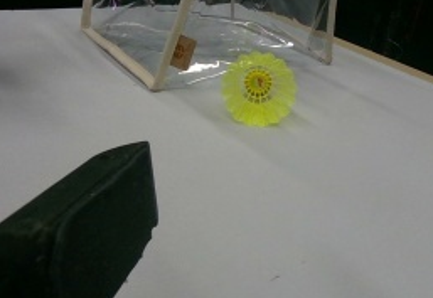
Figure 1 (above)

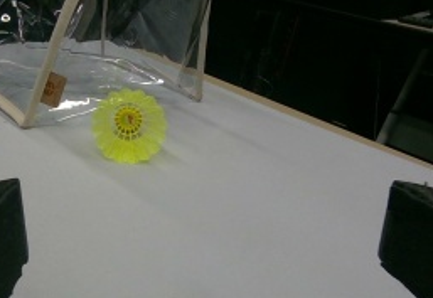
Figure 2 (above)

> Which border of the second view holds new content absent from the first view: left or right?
Right
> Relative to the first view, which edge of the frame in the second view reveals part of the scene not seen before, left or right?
Right
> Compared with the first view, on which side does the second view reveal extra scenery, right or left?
Right
